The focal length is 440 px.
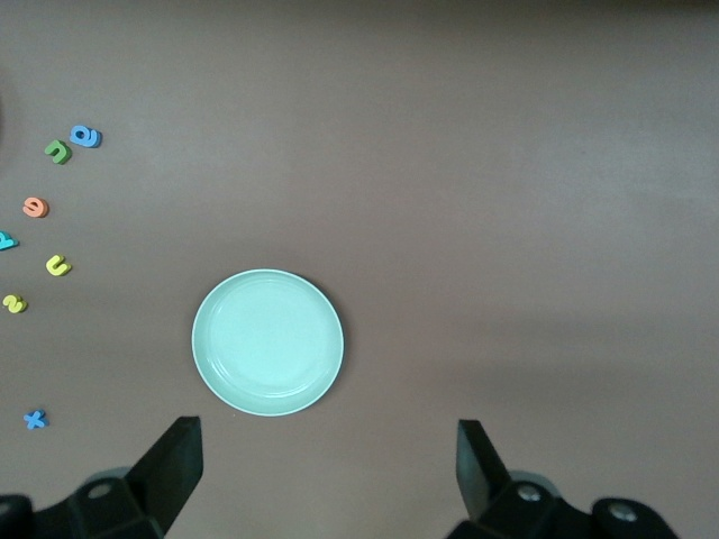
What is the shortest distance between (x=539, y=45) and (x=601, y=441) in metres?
0.539

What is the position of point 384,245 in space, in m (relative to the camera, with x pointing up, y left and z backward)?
(0.034, -0.029, -0.574)

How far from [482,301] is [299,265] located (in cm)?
24.9

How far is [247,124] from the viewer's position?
555 mm

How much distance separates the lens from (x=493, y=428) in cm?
60.5

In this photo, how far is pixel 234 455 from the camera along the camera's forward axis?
0.615 metres

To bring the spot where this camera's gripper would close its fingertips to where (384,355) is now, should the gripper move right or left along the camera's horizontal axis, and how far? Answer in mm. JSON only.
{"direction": "right", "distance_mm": 41}

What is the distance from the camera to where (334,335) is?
575mm

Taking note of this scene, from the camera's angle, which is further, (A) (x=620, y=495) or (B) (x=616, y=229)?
(A) (x=620, y=495)

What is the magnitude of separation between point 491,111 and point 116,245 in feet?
1.711

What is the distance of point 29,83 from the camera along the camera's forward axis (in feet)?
1.808

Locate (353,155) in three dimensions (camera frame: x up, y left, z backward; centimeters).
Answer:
(14.9, 1.2, -55.9)

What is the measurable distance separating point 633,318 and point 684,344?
82 mm

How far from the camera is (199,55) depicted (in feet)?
1.787

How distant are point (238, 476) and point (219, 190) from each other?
404mm

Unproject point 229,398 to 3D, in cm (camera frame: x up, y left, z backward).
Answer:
(-17.1, 17.9, -58.5)

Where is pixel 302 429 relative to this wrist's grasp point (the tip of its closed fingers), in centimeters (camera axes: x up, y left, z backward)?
(-16.2, 7.3, -44.5)

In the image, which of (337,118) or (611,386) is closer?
(337,118)

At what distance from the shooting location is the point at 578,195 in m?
0.562

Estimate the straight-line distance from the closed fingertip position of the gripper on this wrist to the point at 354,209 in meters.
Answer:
0.428

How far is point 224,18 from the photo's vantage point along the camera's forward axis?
539mm

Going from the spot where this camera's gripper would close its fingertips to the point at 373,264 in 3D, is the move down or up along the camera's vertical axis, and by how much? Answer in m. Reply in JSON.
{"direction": "up", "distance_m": 0.069}

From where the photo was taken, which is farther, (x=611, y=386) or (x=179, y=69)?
(x=611, y=386)

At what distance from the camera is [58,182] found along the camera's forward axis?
0.567 metres

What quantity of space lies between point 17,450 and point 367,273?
0.566m
